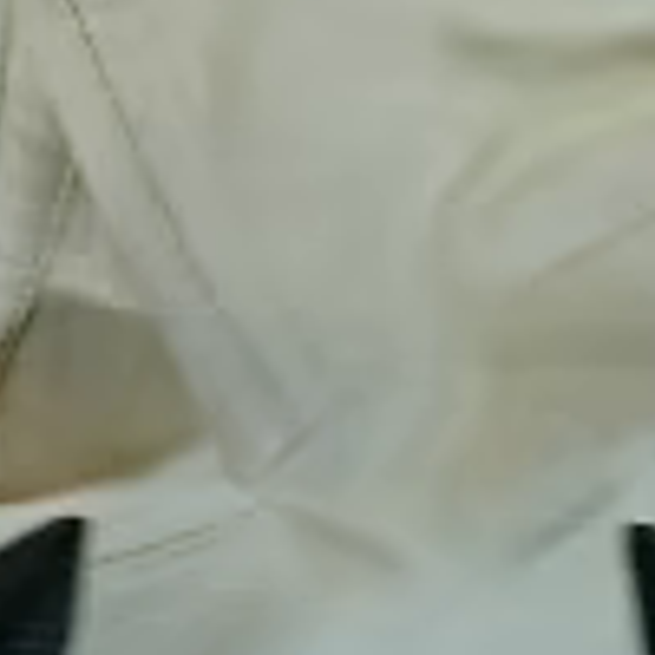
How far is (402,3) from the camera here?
0.617 feet

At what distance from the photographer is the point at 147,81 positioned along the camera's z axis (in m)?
0.19

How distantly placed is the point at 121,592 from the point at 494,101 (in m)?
0.09

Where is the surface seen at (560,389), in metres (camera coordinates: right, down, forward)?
(0.034, 0.009, 0.229)

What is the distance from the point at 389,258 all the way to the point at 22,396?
51mm

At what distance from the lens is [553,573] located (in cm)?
24.9

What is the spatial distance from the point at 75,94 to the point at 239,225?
2.8cm

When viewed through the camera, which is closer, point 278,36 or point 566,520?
point 278,36

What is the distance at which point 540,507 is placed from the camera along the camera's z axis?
240mm

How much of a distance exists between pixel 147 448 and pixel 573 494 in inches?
2.69

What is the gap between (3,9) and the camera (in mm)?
177

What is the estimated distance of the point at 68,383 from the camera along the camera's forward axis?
0.669ft

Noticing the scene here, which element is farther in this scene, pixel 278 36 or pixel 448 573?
pixel 448 573

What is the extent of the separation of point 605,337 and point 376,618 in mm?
57

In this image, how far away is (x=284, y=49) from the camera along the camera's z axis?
0.19m

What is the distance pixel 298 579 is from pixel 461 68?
82mm

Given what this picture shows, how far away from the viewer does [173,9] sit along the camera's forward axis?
182 mm

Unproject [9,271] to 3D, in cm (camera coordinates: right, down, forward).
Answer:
(-3.9, -0.7, 19.3)

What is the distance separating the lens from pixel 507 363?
22.3 centimetres

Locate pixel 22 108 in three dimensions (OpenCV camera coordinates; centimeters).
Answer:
(-3.5, -2.5, 18.3)
